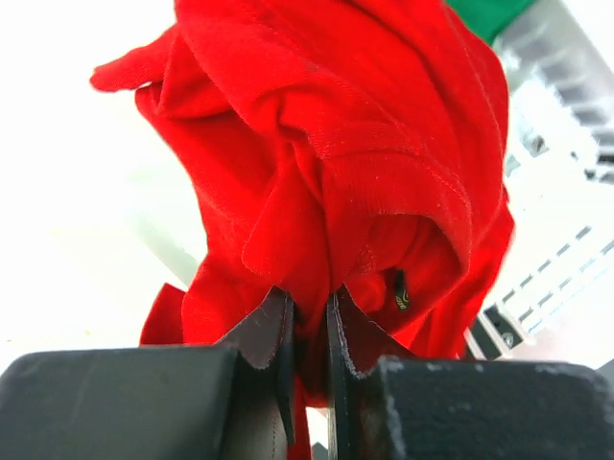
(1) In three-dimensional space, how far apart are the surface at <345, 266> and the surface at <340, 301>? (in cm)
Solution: Roughly 1.2 cm
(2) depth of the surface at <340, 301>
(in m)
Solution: Roughly 0.110 m
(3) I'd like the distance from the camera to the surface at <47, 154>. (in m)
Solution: Roughly 0.398 m
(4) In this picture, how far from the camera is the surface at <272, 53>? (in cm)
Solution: Roughly 11.7 cm
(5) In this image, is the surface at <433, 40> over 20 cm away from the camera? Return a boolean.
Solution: False
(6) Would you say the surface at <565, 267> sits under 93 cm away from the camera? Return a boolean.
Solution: True
